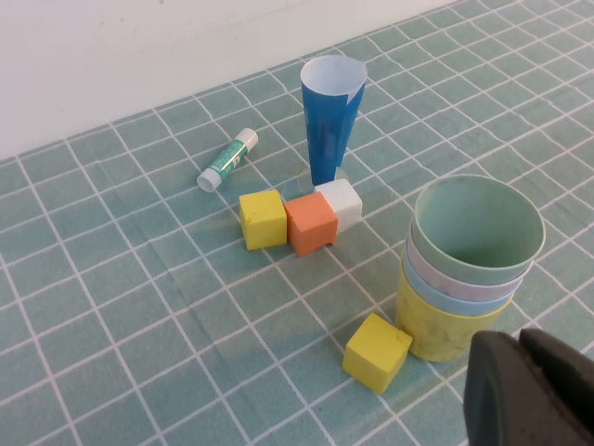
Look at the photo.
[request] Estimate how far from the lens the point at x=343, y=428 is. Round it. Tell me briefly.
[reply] The camera sees the point at x=343, y=428 at a depth of 15 in.
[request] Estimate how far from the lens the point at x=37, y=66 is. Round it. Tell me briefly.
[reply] The camera sees the point at x=37, y=66 at a depth of 20 in.
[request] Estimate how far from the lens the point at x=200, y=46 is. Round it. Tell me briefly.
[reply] The camera sees the point at x=200, y=46 at a depth of 24 in.
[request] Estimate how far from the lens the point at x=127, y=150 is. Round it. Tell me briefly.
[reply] The camera sees the point at x=127, y=150 at a depth of 22 in.
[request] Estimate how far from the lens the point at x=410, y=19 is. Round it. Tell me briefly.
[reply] The camera sees the point at x=410, y=19 at a depth of 30 in.
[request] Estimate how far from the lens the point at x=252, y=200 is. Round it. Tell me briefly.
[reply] The camera sees the point at x=252, y=200 at a depth of 19 in.
